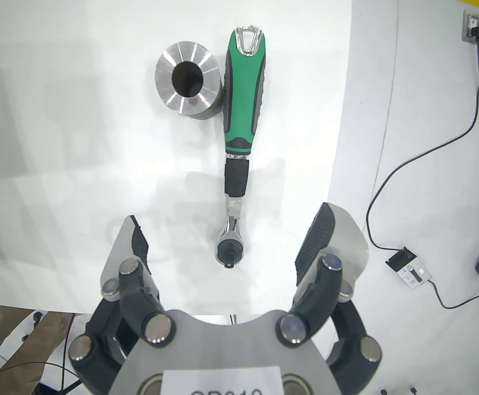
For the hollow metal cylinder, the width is 39 millimetres.
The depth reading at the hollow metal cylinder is 116 millimetres.
